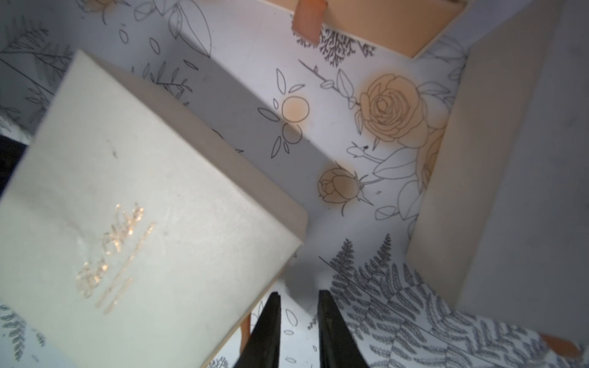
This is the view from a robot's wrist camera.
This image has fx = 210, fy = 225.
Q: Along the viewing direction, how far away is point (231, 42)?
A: The distance between the camera and point (231, 42) comes out to 93 mm.
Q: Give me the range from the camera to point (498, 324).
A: Point (498, 324) has a depth from the camera of 102 mm.
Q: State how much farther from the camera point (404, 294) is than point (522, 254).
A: The offset in depth of point (404, 294) relative to point (522, 254) is 41 mm.
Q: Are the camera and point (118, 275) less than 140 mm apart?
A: Yes
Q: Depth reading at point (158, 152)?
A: Point (158, 152) lies at roughly 67 mm from the camera.
